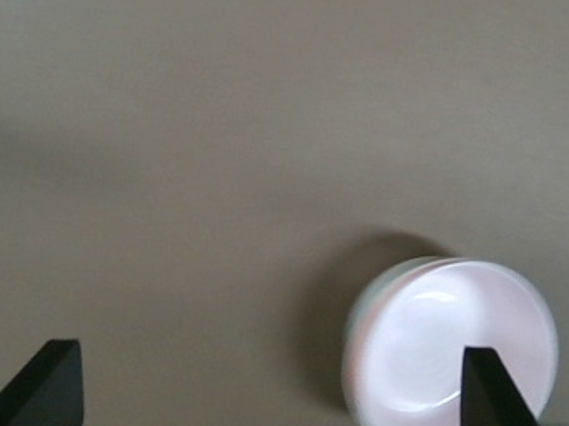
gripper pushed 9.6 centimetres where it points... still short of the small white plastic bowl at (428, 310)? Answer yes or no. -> Yes.
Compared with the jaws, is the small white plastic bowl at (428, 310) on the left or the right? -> Right.
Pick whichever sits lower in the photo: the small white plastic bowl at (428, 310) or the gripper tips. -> The gripper tips.
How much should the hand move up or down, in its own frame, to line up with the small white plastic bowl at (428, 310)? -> Down: 4.9 centimetres.
